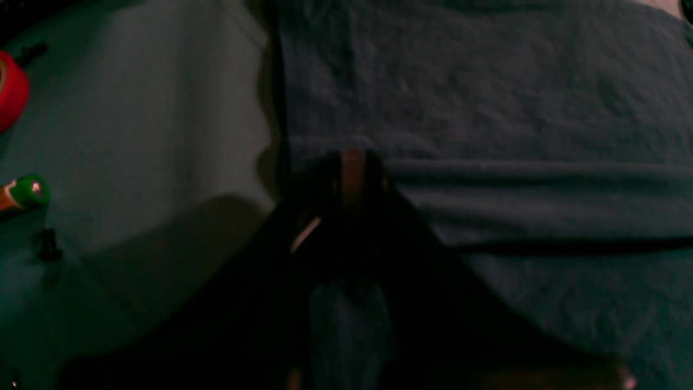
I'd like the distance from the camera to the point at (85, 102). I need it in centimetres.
It's about 15.2 cm away.
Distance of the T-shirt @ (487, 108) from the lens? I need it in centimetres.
The depth is 17.8 cm.
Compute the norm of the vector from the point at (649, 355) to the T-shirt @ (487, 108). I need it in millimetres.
My estimate is 156 mm.
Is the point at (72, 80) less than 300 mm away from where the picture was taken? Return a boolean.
True
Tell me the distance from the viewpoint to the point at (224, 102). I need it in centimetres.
I'd estimate 16.1 cm.
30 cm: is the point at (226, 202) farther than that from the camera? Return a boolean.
False
